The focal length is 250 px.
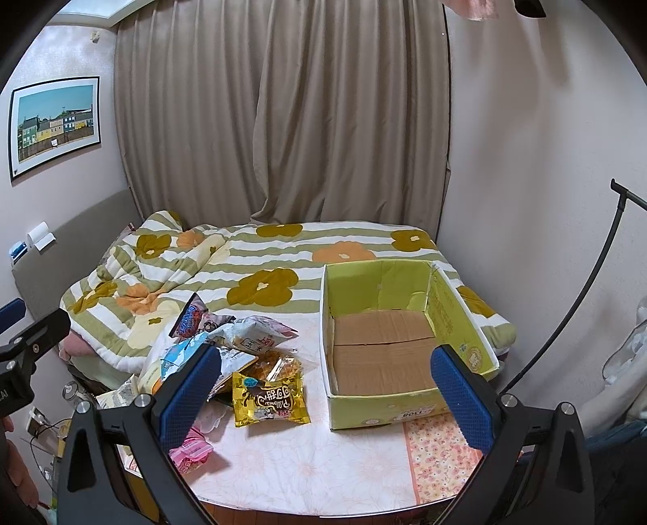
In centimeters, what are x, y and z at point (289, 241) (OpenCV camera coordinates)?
(-17.9, -17.6, 126.0)

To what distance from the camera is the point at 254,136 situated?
46.06 inches

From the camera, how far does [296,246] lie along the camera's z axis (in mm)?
1214

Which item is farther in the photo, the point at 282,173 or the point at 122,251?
the point at 282,173

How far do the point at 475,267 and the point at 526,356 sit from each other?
0.539 meters

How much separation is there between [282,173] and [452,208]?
1.038 metres

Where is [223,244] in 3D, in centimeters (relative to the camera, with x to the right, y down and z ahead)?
(-53.3, -16.6, 124.0)

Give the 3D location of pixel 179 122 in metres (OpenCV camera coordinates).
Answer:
(-0.911, -0.972, 1.146)

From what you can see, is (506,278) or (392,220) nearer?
(506,278)

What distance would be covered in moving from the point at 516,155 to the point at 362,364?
969mm

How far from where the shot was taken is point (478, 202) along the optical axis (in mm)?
1013

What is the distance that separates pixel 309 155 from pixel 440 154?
779 millimetres

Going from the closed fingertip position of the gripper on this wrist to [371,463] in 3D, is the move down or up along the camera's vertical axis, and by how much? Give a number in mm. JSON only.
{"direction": "down", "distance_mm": 231}

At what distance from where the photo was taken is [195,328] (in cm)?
45.7

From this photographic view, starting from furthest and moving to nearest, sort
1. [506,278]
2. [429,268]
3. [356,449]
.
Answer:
[506,278]
[429,268]
[356,449]

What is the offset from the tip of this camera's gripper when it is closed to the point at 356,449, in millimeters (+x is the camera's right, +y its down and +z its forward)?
(46, 218, 168)

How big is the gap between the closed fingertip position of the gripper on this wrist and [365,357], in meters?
0.332

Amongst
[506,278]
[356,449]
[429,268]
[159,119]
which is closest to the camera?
[356,449]

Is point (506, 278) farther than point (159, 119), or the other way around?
point (159, 119)

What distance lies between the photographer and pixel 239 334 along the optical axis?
37.4 cm

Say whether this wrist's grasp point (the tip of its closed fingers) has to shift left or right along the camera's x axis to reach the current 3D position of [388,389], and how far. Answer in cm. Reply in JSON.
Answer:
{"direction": "right", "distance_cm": 10.5}

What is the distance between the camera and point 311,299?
35.04 inches

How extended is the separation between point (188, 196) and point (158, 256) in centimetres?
62.3

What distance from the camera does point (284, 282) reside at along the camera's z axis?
3.188 feet

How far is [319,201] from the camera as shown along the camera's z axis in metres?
1.531

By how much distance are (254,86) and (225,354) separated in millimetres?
1426

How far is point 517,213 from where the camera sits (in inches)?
29.00
